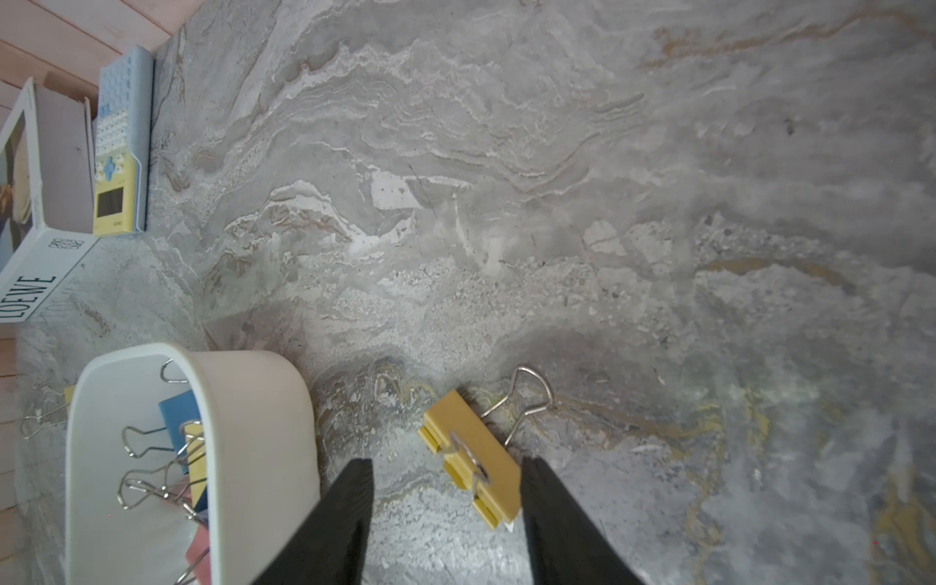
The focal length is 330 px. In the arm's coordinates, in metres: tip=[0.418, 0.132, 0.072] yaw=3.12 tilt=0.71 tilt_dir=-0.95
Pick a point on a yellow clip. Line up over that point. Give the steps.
Yellow clip: pixel (482, 468)
Where the gripper would land: (510, 420)
Offset right in the image ≈ -0.006 m
Offset up in the image ≈ -0.014 m
Image right, in the arm's axes = (cos(yaw), sin(yaw)) = (cos(3.12), sin(3.12)) = (-1.000, 0.022)
Image up, in the arm's axes = (-sin(yaw), cos(yaw)) = (-0.022, -1.000)
Move = offset right * image right + offset up * image up = -0.006 * (-1.000, 0.022) + (-0.014) * (-0.022, -1.000) = (0.006, 0.014) m
Target = tip + move = (0.418, 0.132) + (0.006, 0.014) = (0.424, 0.146) m
Distance to move = sqrt(0.006^2 + 0.014^2) = 0.015 m
Lined up before the move (within 0.02 m)? 0.015 < 0.02, so yes
